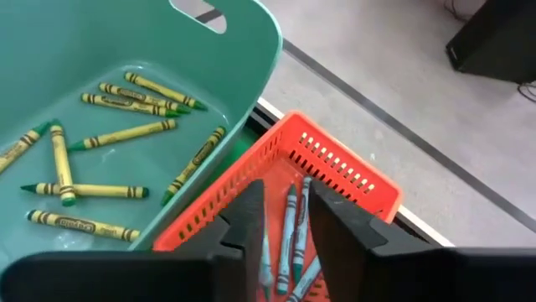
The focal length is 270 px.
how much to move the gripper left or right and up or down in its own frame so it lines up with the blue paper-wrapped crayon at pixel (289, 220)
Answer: 0.9 centimetres right, 8.3 centimetres down.
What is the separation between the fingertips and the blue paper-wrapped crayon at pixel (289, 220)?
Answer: Roughly 13.1 centimetres.
